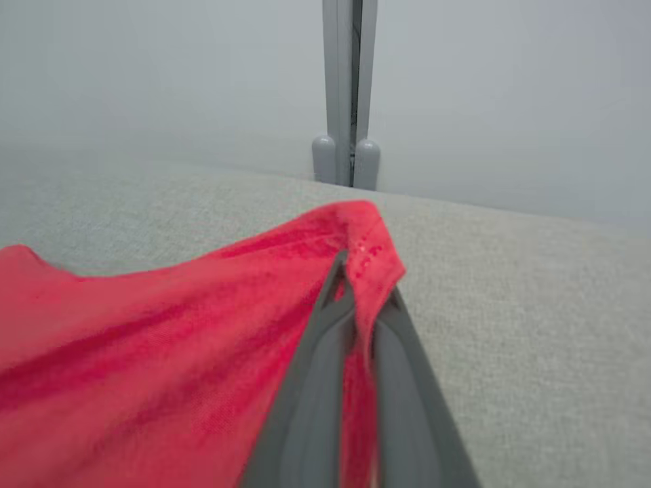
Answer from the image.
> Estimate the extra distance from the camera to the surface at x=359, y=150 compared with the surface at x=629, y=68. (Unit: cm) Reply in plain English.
My estimate is 19.4 centimeters.
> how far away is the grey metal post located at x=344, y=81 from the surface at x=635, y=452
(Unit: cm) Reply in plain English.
47.7 centimeters or so.
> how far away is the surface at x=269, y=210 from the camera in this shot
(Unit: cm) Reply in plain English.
Close to 24.6 centimeters.
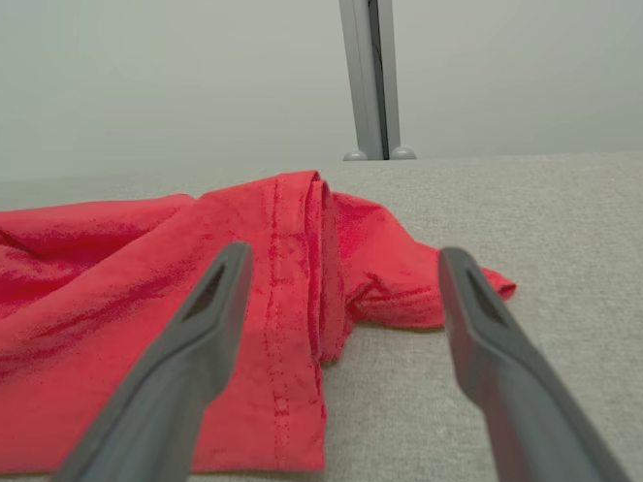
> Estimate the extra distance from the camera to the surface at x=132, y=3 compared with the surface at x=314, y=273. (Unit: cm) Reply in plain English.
My estimate is 47.5 centimeters.
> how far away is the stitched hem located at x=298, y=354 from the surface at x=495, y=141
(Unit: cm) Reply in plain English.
57.4 centimeters or so.
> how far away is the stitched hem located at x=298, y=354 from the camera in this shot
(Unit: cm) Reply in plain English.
Close to 17.5 centimeters.
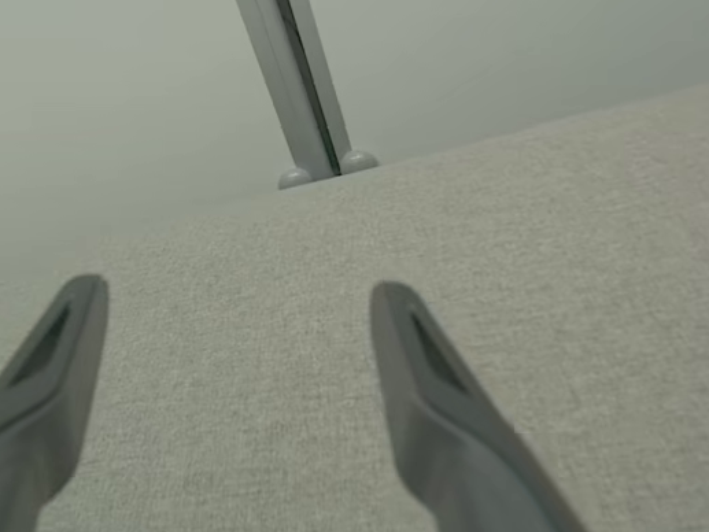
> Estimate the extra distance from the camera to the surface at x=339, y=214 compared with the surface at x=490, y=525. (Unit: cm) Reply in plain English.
My estimate is 31.1 centimeters.
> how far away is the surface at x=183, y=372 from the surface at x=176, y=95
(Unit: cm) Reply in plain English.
47.1 centimeters or so.
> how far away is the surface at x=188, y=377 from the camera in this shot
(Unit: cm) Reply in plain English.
Close to 28.4 centimeters.
